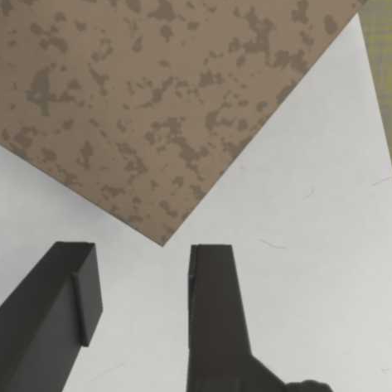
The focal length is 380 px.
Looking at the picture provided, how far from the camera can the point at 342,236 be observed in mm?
166

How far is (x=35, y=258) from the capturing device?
0.559ft

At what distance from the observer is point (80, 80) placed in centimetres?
9.2

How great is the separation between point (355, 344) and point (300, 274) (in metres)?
0.054

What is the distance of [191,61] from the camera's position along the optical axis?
0.090 m

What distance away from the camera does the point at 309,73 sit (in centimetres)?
13.9

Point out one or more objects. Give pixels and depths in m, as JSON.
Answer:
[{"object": "box", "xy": [135, 88], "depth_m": 0.092}]

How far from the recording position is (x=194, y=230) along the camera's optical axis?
16.5 cm

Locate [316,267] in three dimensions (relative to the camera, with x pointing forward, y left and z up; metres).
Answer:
(0.172, -0.056, -0.033)

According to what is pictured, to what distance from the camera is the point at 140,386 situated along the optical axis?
20.2 centimetres

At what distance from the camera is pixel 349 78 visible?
0.457 ft

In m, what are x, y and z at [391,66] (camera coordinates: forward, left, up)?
(0.138, -0.073, 0.048)

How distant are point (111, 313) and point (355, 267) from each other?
11.6cm
